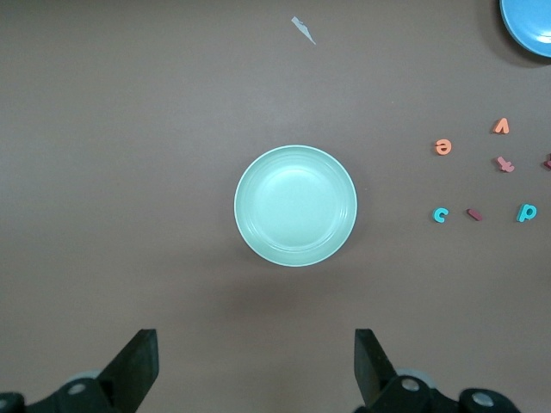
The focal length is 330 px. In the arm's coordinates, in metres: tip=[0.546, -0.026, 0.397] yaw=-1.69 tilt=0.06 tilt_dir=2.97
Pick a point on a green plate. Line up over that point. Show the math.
Green plate: pixel (295, 206)
Going straight down, the gripper lands at: (272, 211)
Offset right in the picture ≈ 0.038 m
Offset up in the picture ≈ 0.008 m
Picture right, in the arm's axes = (cos(yaw), sin(yaw)) = (cos(-1.69), sin(-1.69)) = (-0.119, -0.993)
Picture up, in the arm's axes = (-sin(yaw), cos(yaw)) = (0.993, -0.119)
Move = offset right × picture right + offset up × picture up = 0.038 × (-0.119, -0.993) + 0.008 × (0.993, -0.119) = (0.003, -0.039) m
Target = tip + move = (0.546, -0.026) + (0.003, -0.039) = (0.549, -0.065) m
Distance to move = √(0.003² + (-0.039)²) = 0.039 m
Lined up to begin with (within 0.02 m)? 0.039 ≥ 0.02, so no
